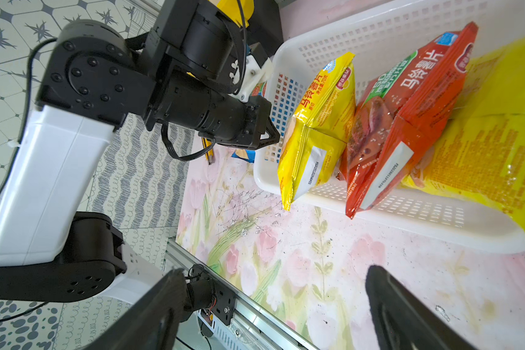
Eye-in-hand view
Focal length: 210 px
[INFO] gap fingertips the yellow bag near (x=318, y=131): 0.150 m
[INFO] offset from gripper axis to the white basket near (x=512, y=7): right 0.247 m / up 0.124 m
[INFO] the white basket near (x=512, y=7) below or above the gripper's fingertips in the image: above
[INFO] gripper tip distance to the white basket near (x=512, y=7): 0.340 m
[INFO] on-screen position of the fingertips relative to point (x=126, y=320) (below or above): above
